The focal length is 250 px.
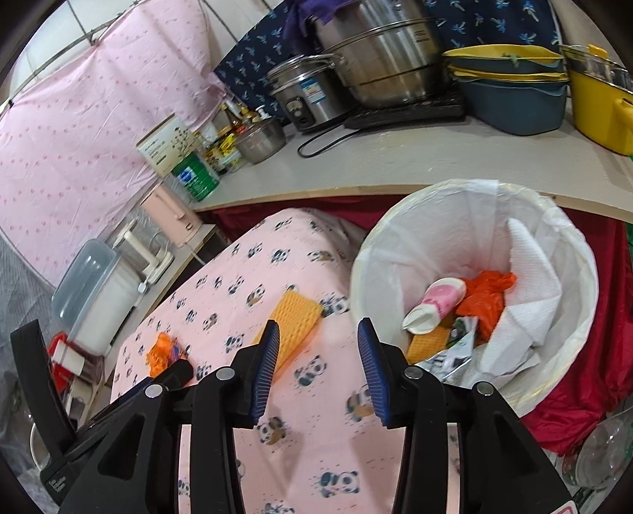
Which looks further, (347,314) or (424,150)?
(424,150)

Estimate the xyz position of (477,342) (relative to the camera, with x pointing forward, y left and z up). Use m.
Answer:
(0.227, -0.185, -0.097)

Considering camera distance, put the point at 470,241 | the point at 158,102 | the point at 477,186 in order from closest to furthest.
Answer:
the point at 477,186, the point at 470,241, the point at 158,102

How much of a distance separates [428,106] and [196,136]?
2.790 ft

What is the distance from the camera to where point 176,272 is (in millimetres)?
703

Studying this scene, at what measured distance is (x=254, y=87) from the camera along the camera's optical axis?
3.194 ft

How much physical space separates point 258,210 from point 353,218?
276 millimetres

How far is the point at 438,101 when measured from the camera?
1.195 ft

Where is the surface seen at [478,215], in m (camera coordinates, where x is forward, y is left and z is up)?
(0.257, -0.202, 0.054)

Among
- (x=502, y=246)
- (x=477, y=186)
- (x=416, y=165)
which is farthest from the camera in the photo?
(x=416, y=165)

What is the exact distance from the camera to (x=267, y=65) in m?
0.82

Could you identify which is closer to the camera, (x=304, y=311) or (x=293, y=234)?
(x=304, y=311)

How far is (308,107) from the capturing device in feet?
2.06

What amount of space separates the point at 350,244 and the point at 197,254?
19.98 inches

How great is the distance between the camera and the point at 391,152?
15.29 inches

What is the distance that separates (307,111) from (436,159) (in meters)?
0.47

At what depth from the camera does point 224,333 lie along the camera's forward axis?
33.2cm

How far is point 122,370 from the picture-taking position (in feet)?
1.48

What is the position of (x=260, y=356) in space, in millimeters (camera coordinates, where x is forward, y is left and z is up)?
(90, 22, -39)

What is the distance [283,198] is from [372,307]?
328 mm

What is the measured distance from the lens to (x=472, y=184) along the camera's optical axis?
235 millimetres

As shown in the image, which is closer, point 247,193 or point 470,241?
point 470,241

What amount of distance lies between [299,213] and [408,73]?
36.2 cm
